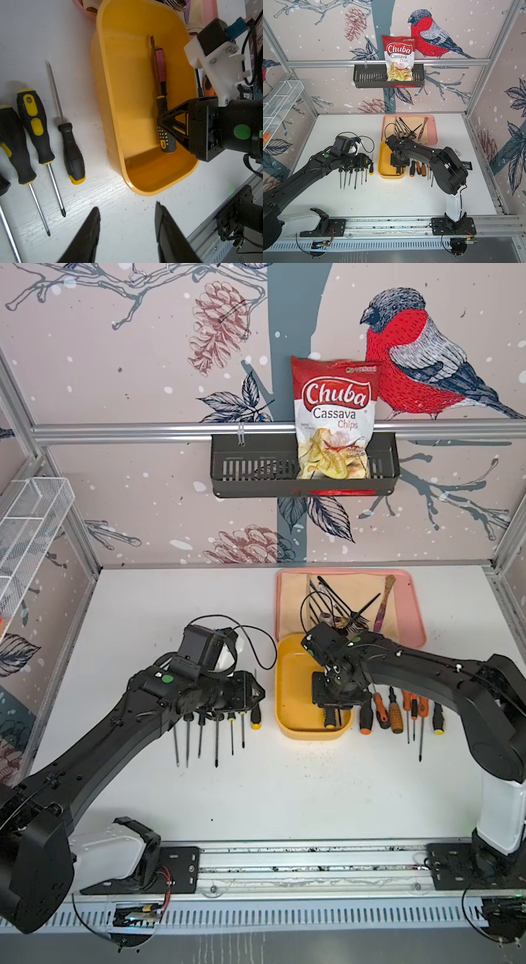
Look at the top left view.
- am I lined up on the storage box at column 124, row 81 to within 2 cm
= No
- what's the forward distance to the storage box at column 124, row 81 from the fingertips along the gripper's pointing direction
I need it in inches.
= 7.5
